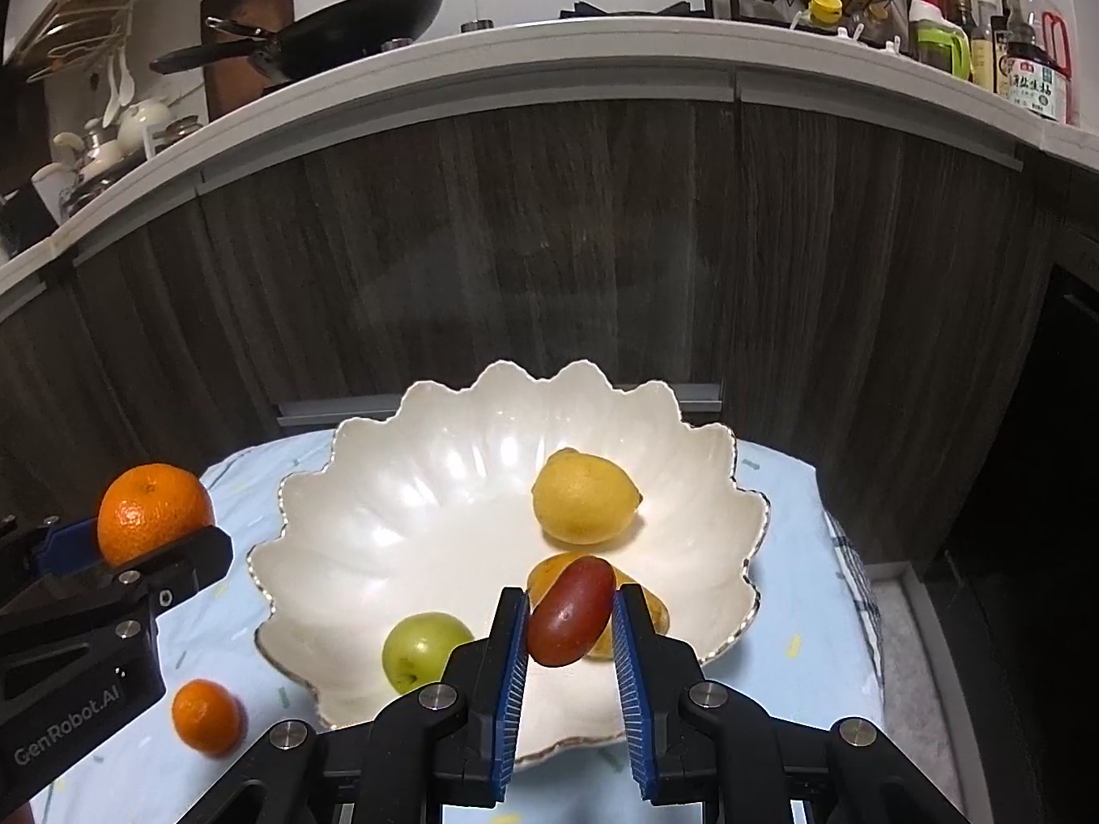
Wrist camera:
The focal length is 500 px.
To slide the orange near (204,710) toward the lemon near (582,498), which way should I push it, right or left, from the camera's view?
=> right
If the lemon should be pushed toward the orange near (204,710), do the fingers go on its right or left side in the camera image?
=> right
If objects were handed over in order from the top of the image to the bottom, which of the lemon or the orange near (204,710) would be handed over first?
=> the lemon
